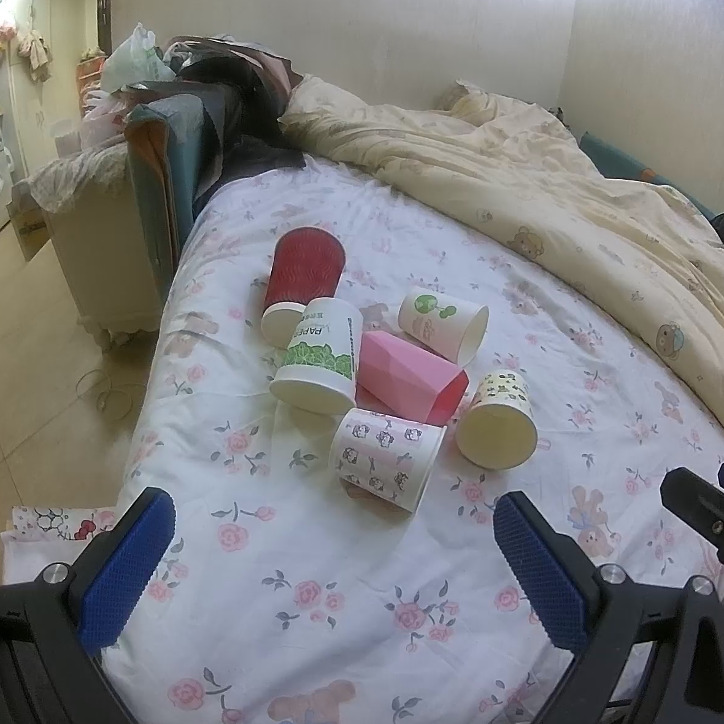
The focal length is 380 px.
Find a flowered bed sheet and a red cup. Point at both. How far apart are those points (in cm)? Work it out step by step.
Flowered bed sheet: at (305, 618), depth ≈ 20.4 cm
Red cup: at (308, 258), depth ≈ 38.5 cm
Difference in the image plane ≈ 28.1 cm
Depth difference = 38.5 − 20.4 = 18.1 cm
Straight-line distance = √(difference in the image plane² + depth difference²) = √(28.1² + 18.1²) = 33.4 cm
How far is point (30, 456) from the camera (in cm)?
75.2
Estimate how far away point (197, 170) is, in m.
0.513
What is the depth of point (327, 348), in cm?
28.6
